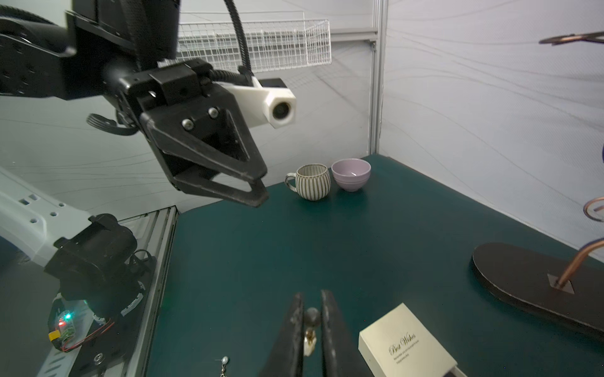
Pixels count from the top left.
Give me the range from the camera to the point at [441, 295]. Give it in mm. 353
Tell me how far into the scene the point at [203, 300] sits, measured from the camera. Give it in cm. 37.1
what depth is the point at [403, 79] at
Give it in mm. 669
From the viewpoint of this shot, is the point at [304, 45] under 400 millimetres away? no
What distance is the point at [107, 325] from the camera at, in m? 0.334
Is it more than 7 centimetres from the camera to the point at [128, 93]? yes
